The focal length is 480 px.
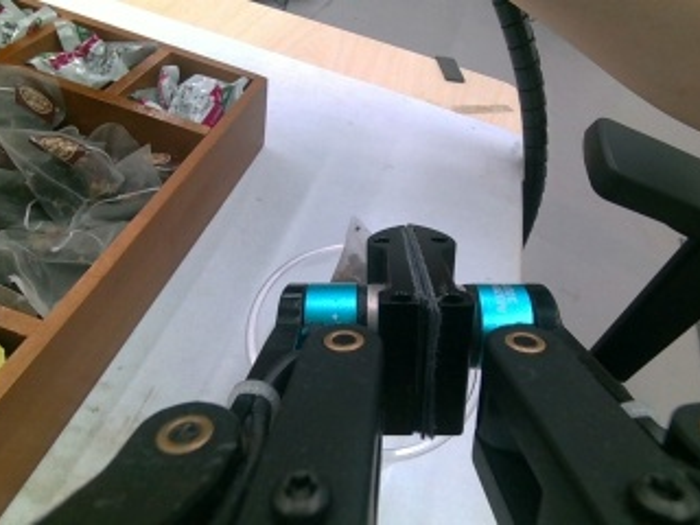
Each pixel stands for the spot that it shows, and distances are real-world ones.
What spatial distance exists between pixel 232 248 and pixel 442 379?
0.659ft

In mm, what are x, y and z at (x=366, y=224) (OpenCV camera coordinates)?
(11, -24, 301)

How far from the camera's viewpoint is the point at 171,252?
0.239 meters

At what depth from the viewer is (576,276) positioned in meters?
1.258

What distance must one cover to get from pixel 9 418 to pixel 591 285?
132.9 cm

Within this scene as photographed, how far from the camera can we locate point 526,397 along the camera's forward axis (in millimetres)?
63

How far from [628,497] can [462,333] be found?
0.138ft

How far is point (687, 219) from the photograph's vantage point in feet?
1.061

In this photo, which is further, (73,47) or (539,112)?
(539,112)

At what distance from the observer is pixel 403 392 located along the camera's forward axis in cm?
9.0

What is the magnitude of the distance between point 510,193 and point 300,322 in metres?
0.294

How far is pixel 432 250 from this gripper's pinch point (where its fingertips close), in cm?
0.8

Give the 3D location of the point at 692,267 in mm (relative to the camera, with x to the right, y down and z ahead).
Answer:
(262, 4, 352)

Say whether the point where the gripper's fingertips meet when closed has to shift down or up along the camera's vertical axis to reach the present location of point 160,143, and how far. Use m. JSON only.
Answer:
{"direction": "up", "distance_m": 0.065}

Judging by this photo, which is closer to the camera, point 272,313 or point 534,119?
point 272,313

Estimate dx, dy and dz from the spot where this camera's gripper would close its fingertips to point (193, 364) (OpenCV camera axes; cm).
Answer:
(-8.6, 4.5, 11.2)

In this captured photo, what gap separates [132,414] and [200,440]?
0.559 ft

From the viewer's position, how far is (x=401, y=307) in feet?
0.282

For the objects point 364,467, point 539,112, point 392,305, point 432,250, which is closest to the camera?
point 364,467

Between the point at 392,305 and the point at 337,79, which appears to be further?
the point at 337,79

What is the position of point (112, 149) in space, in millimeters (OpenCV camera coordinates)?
(-124, -59, 252)

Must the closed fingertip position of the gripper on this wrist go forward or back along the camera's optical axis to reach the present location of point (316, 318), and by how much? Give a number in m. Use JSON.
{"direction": "back", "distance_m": 0.020}

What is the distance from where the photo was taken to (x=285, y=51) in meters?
0.447

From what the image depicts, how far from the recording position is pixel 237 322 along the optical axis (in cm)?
24.0

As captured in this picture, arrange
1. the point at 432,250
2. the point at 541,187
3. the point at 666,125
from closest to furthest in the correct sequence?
the point at 432,250, the point at 541,187, the point at 666,125

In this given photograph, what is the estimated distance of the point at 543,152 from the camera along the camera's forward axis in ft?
1.183

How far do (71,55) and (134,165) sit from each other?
0.326 ft
